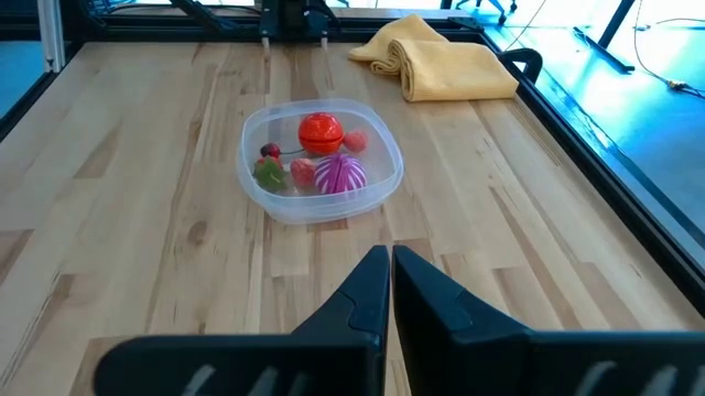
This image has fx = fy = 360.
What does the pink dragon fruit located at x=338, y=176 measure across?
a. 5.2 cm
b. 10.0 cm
a
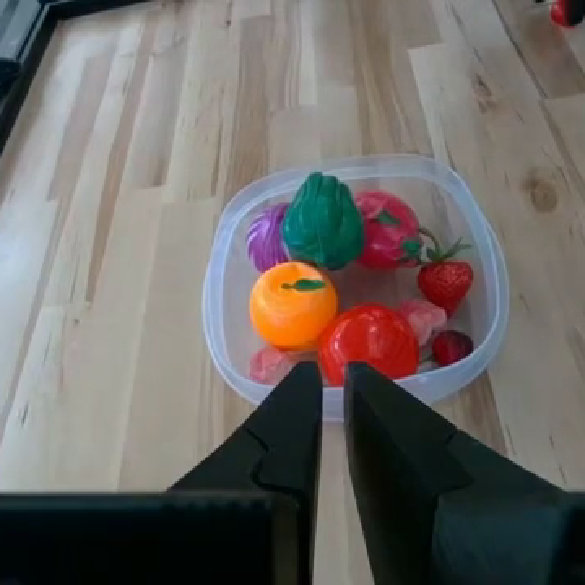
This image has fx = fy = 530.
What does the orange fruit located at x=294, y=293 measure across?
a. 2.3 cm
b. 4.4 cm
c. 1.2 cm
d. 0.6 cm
b
